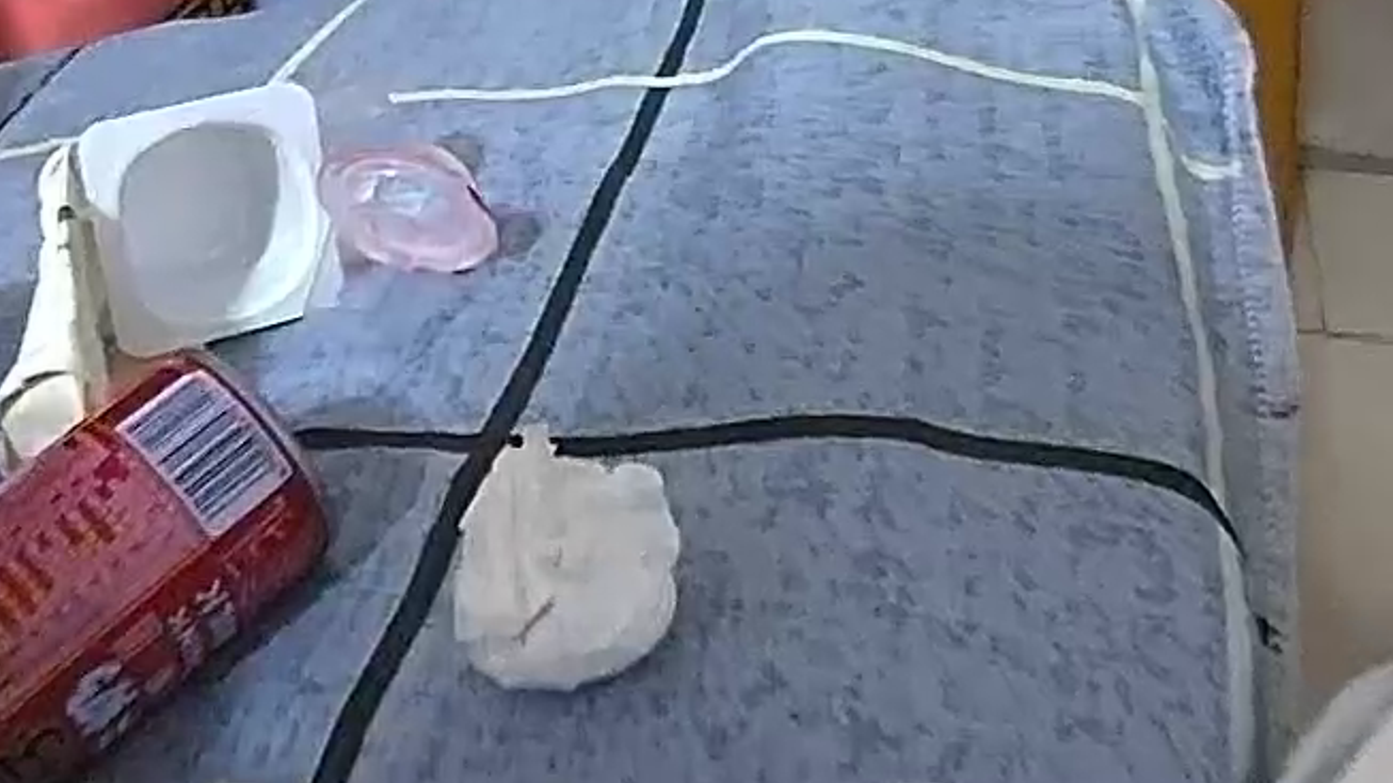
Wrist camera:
I'm curious how wide the tissue located at <564, 581> is. Answer in a sentence.
Side to side, the width of the tissue located at <564, 581> is about 3.7 centimeters.
From this vantage point, how far off is the tissue located at <564, 581>? Answer in a sentence.
Measured from the camera, the tissue located at <564, 581> is 21.0 centimeters away.
